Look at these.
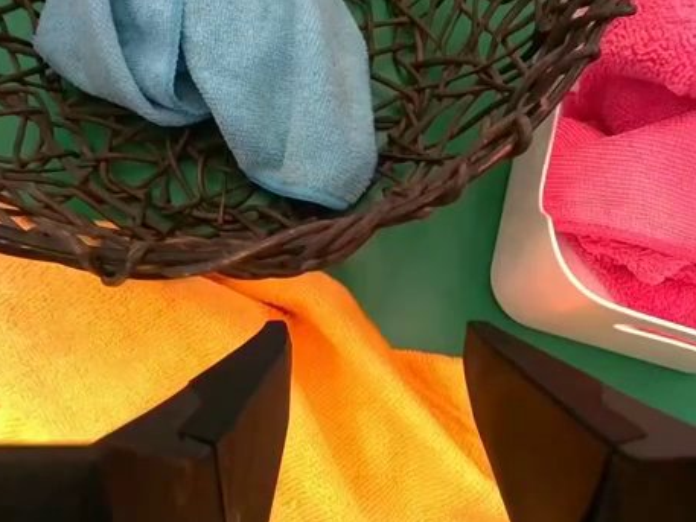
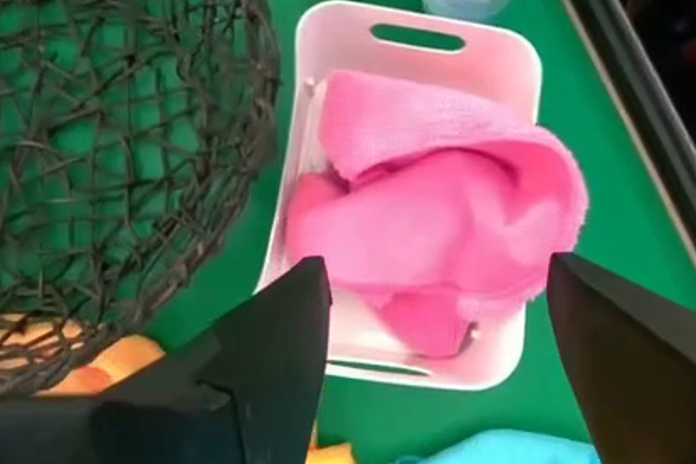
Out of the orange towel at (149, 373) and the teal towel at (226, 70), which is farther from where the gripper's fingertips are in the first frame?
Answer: teal towel
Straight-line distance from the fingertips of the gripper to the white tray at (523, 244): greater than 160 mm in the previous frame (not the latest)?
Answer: No
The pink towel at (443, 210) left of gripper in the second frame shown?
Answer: No
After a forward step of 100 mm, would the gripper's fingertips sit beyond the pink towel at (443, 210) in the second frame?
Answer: No
